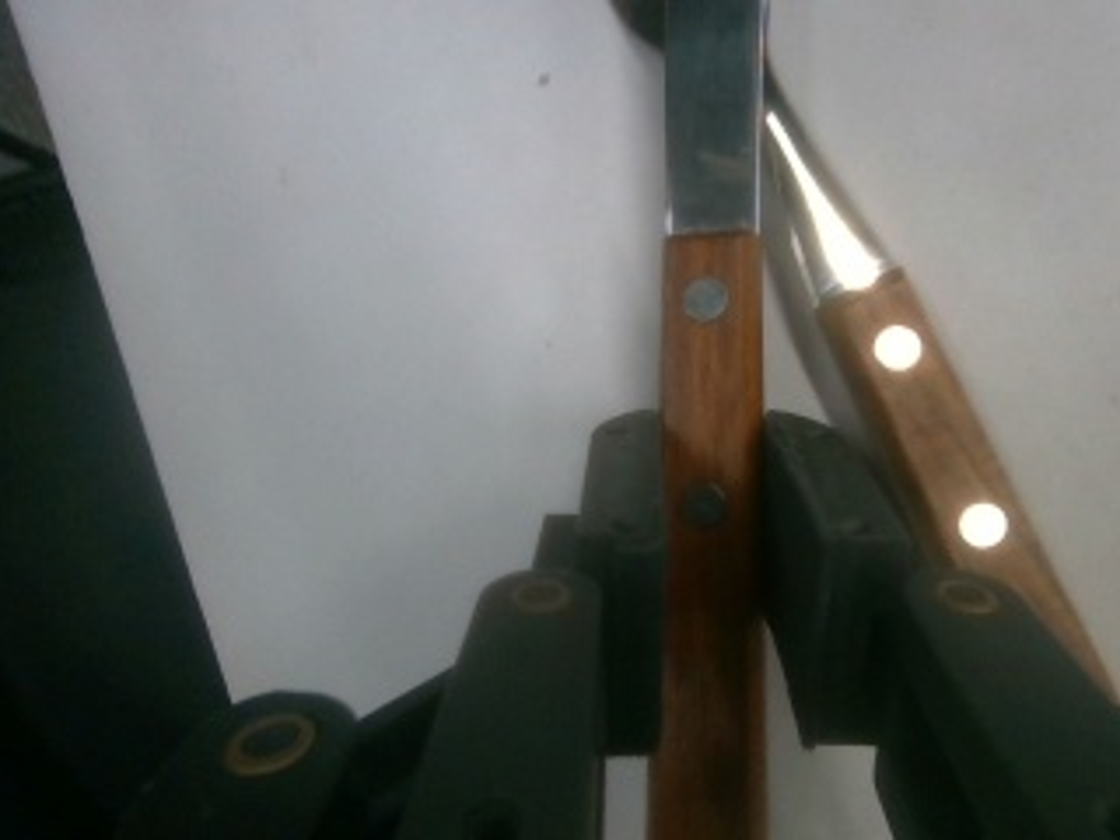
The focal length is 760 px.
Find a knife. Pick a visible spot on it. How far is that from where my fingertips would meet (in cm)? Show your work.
Where the fingertips would meet: at (703, 464), depth ≈ 11.2 cm
Knife: at (708, 351), depth ≈ 8.4 cm
Forward = object depth - fingertip depth = 8.4 - 11.2 = -2.8 cm
Right of the fingertips ≈ -0.2 cm
Down from the fingertips ≈ -1.4 cm
Straight-line distance = sqrt(forward^2 + right^2 + down^2) = sqrt((-2.8)^2 + (-0.2)^2 + (-1.4)^2) = 3.1 cm
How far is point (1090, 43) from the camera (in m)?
0.122
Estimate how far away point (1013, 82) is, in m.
0.122
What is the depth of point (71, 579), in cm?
16.1
